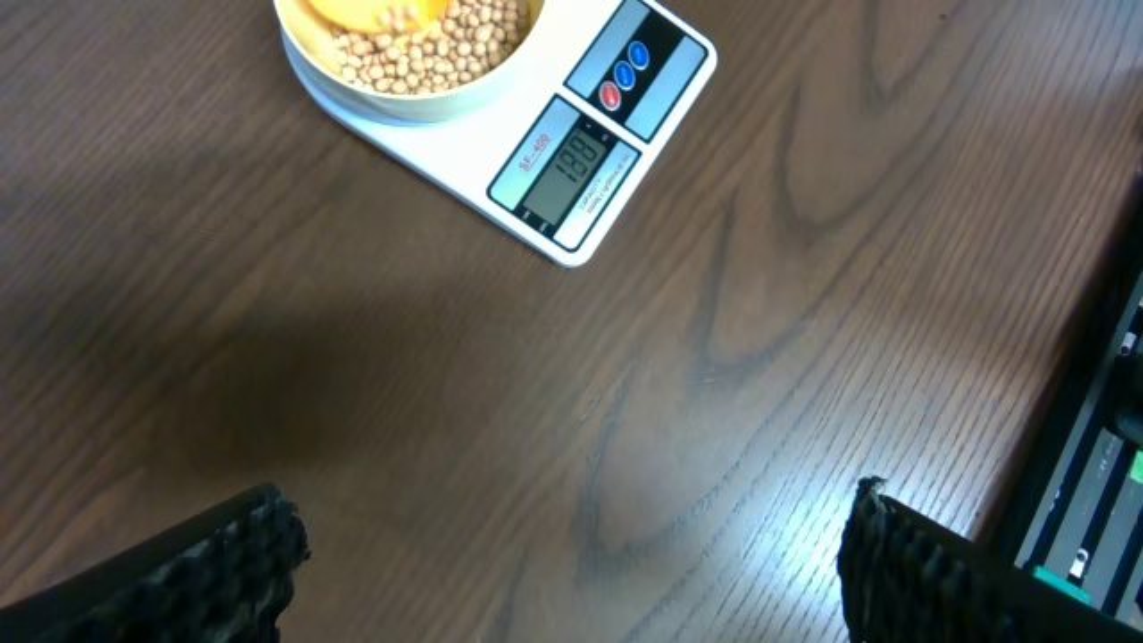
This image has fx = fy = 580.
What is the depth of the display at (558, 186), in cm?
31.2
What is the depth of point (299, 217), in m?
0.31
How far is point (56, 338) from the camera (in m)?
0.29
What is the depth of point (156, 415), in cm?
28.9
